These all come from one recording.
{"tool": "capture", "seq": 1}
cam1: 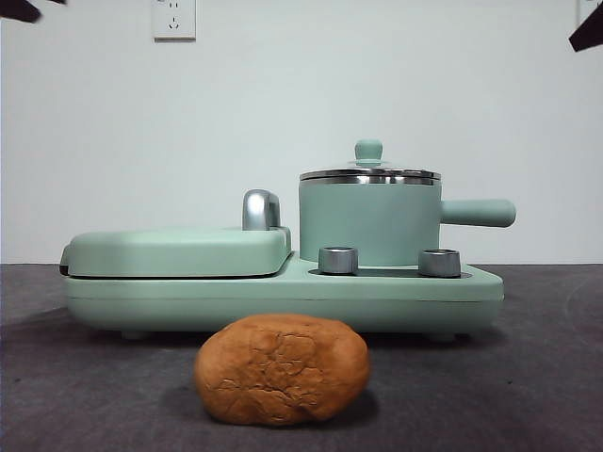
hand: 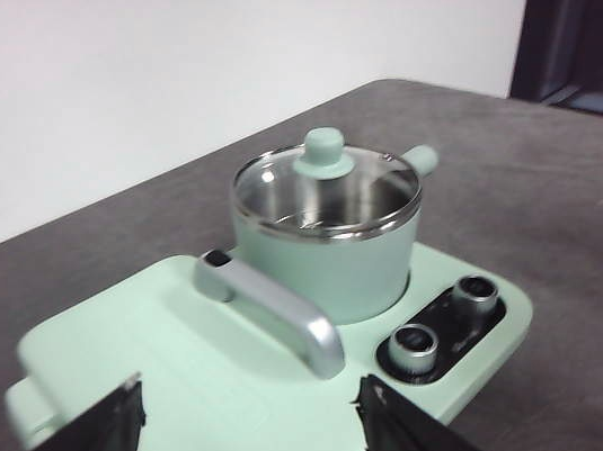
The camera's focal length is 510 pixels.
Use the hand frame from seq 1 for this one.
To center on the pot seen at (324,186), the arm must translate right.
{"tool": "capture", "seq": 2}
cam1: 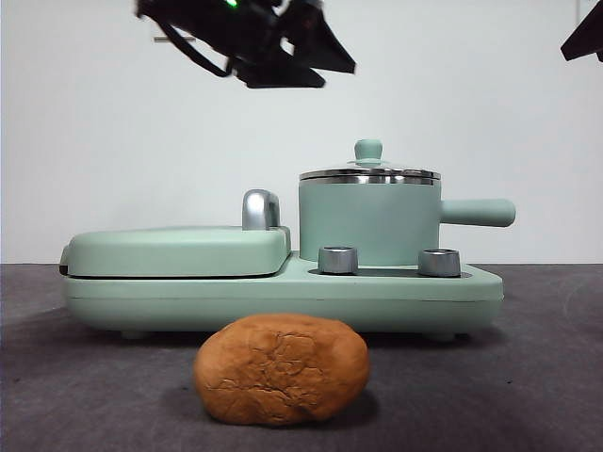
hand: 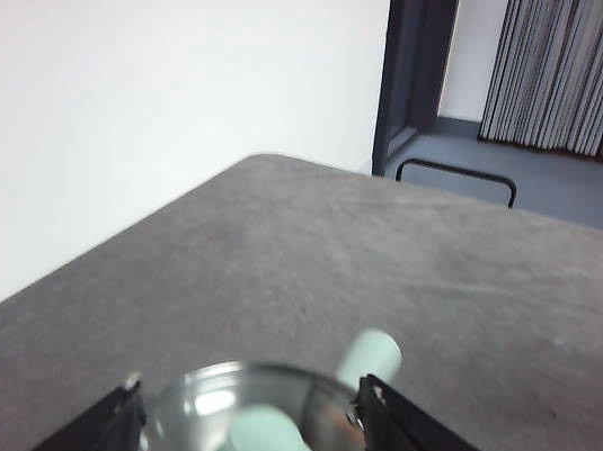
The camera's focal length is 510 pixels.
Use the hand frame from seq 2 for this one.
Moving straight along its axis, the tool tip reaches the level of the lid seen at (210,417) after 4.9 inches.
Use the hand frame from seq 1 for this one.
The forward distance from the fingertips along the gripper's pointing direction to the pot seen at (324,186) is 12.3 inches.
